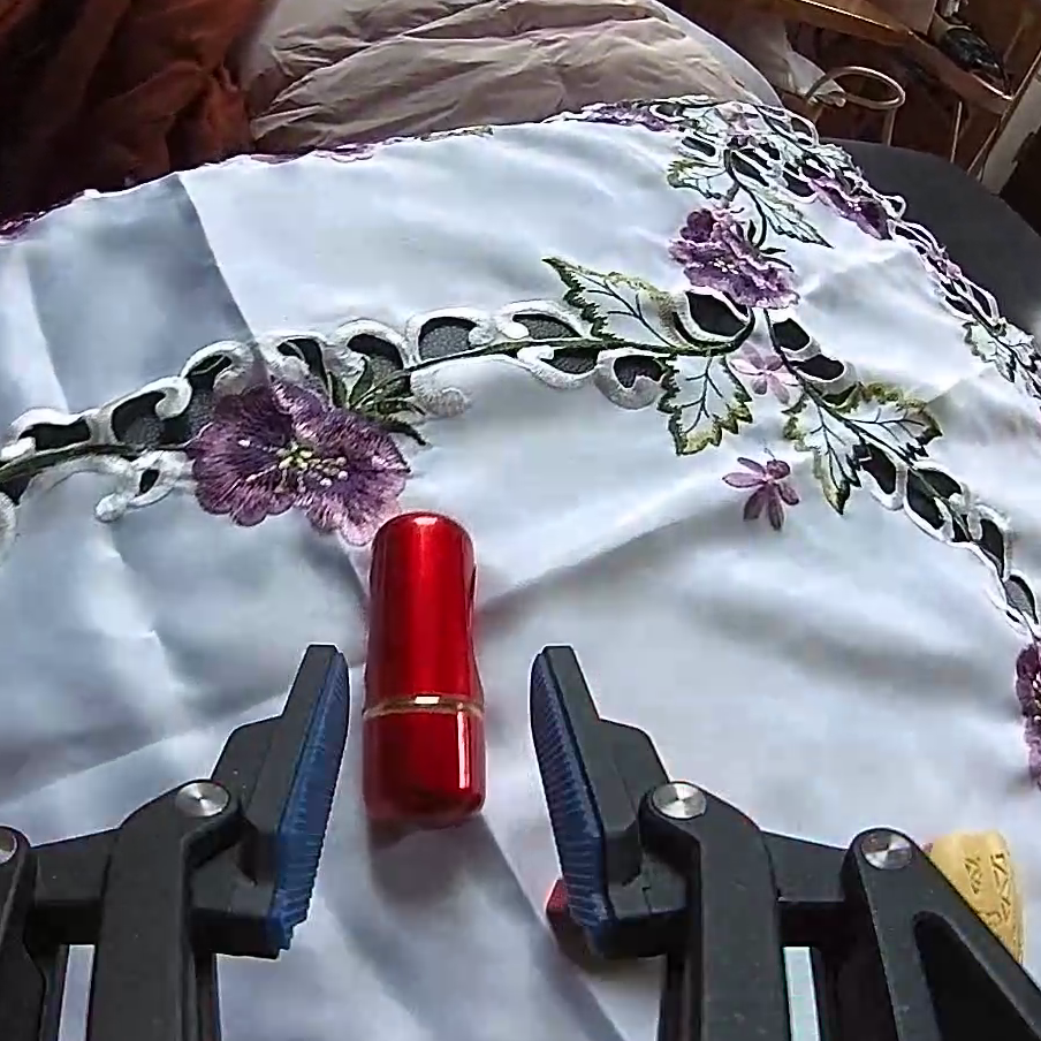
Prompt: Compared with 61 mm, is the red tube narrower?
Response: yes

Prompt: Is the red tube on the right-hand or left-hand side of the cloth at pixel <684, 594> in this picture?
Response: left

